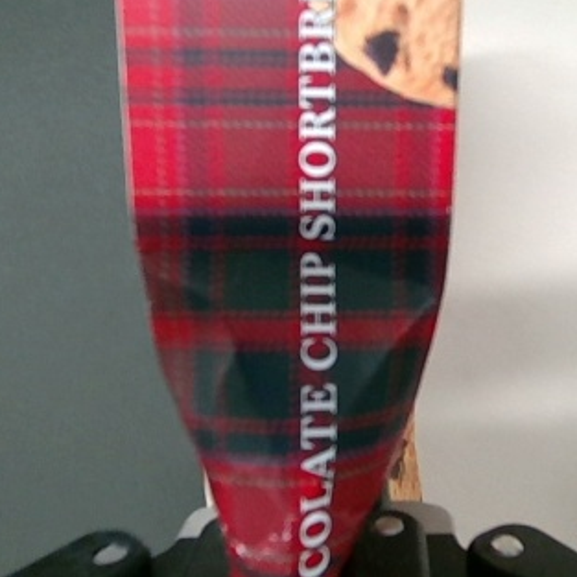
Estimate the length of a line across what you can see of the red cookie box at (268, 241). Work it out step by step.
True size ≈ 3.4 cm
Edge pixels: (137, 241), (448, 241)
Size in pixels = 448 - 137 = 311 px
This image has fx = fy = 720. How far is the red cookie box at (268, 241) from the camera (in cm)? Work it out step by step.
Distance = focal length · true size / size in pixels = 720 · 3.4 / 311 = 7.9 cm
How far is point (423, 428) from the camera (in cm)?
22.5
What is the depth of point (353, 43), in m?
0.076
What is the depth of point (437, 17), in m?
0.075
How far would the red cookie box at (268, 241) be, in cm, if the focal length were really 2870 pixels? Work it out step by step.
Distance = focal length · true size / size in pixels = 2870 · 3.4 / 311 = 31.4 cm
